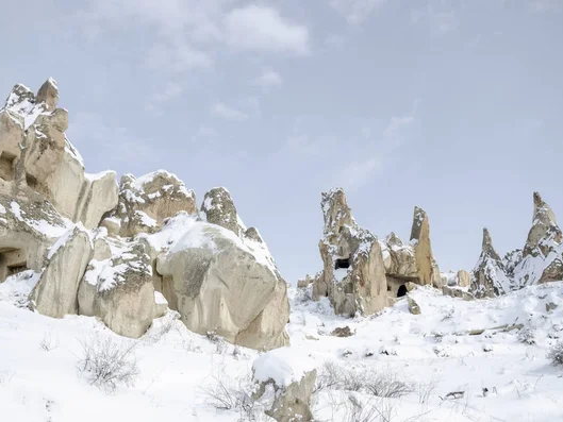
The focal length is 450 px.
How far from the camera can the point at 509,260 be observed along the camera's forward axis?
39.6 meters

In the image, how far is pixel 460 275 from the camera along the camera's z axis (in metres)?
49.7

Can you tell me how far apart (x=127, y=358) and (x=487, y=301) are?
23800 millimetres

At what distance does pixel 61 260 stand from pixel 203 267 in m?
4.12

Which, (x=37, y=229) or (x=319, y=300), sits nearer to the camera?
(x=37, y=229)

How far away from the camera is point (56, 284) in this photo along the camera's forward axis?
11.1 metres

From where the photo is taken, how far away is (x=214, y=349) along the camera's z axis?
12101 millimetres

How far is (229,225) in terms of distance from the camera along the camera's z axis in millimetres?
16345

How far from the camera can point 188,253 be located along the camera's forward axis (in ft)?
46.7

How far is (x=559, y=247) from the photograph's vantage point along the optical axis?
3120 cm

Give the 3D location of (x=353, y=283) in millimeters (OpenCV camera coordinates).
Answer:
(4879, 4881, 30132)

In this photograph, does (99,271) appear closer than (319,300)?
Yes

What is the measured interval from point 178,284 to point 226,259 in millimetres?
1729

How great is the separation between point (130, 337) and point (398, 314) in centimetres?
1926

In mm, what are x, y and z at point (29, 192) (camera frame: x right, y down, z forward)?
(-8164, -584, 14561)

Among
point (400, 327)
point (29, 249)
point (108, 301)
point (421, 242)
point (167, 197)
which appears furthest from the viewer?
point (421, 242)

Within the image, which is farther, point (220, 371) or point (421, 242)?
point (421, 242)

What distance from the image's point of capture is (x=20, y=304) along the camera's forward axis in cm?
1068

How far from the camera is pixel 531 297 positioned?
22208 millimetres

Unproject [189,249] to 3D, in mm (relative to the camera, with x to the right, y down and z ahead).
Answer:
(-2916, 1223, 14290)

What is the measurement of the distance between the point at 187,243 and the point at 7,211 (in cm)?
533

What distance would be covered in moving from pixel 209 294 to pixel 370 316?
54.1 feet

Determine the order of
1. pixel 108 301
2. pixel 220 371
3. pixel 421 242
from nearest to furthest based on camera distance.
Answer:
pixel 220 371, pixel 108 301, pixel 421 242
